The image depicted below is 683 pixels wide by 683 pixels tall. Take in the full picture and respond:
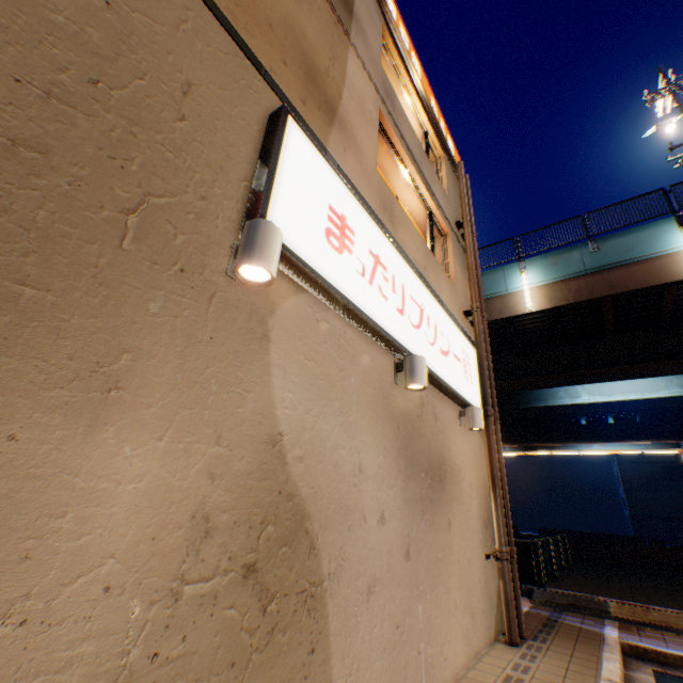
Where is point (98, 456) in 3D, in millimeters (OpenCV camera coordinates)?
(-1191, 563, 1676)

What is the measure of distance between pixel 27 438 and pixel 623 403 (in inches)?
948

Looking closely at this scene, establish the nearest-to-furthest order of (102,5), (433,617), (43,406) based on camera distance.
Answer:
1. (43,406)
2. (102,5)
3. (433,617)

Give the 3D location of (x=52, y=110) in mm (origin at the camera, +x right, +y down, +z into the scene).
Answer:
(-1526, -1221, 1805)

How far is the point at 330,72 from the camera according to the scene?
4.75 metres

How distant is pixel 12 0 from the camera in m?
1.75

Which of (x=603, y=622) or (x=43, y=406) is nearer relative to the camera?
(x=43, y=406)

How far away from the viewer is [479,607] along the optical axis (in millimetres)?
5480

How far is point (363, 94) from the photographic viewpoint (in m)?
5.64

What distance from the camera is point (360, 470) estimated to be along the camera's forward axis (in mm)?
3484

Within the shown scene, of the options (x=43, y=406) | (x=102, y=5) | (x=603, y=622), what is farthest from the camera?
(x=603, y=622)

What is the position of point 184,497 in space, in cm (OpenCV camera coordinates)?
(-91, 90, 198)

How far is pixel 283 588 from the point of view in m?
2.42

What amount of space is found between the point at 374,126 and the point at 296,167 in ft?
11.2

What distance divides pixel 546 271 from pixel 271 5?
1362 centimetres

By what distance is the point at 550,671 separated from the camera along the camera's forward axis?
469cm

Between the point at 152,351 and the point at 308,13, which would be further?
the point at 308,13

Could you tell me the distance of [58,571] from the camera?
148cm

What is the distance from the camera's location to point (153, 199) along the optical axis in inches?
85.8

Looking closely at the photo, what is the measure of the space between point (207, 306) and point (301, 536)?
6.18ft

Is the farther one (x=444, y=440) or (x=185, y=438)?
(x=444, y=440)

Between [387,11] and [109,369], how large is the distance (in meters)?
9.58

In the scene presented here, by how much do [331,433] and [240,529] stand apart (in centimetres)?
119
